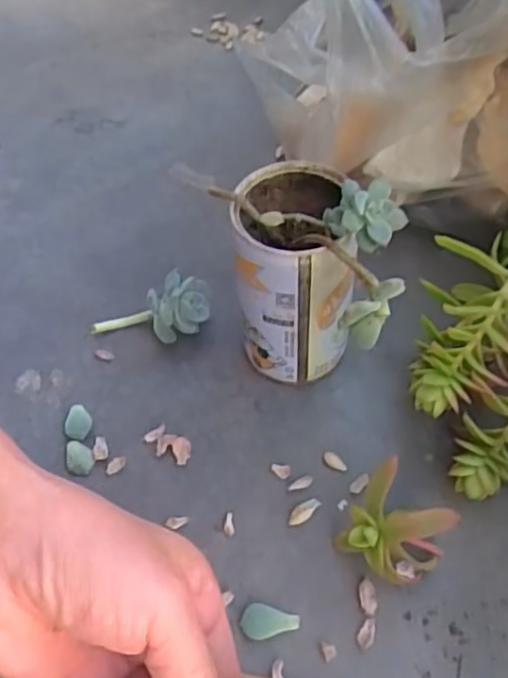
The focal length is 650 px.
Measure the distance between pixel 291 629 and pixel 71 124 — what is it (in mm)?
434

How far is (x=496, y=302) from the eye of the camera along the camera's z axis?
0.366 m

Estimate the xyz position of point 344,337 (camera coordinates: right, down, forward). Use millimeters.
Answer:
(53, -1, 382)

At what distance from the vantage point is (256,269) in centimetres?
32.0

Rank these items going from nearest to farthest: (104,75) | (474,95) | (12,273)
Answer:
1. (474,95)
2. (12,273)
3. (104,75)

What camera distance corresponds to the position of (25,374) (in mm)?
413

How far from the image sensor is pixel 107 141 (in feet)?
1.780

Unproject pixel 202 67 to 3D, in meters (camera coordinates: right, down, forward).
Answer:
(-0.048, -0.253, 0.597)

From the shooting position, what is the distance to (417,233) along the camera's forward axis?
0.450m

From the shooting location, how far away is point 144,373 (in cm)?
41.0

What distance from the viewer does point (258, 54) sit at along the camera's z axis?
0.482 metres

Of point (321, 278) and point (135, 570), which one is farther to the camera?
point (321, 278)

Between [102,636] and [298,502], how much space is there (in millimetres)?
168

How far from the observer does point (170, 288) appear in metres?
0.406

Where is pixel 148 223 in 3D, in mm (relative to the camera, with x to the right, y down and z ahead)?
(-80, -88, 490)

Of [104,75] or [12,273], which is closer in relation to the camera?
[12,273]

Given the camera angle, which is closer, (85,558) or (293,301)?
(85,558)

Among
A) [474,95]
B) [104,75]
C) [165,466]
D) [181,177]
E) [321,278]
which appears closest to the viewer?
[321,278]

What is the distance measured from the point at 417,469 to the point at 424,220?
179mm

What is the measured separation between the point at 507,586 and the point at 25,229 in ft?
1.294

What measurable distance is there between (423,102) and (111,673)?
0.362 metres

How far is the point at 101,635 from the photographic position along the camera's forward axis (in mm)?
206

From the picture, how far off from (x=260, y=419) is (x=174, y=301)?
0.090 m
